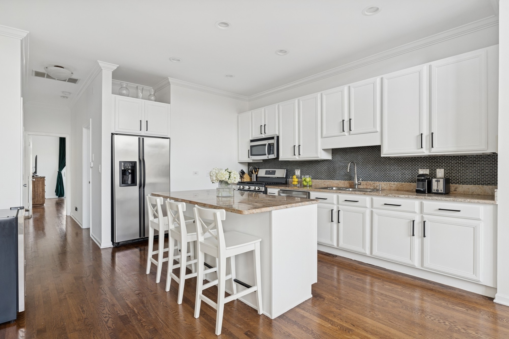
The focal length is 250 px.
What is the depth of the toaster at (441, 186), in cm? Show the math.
Edges: (431, 185), (450, 185)
True size ~ 21.9 cm
Apparent size = 450 - 431 = 19 px
Depth = focal length * true size / apparent size = 250 * 21.9 / 19 = 288.2 cm
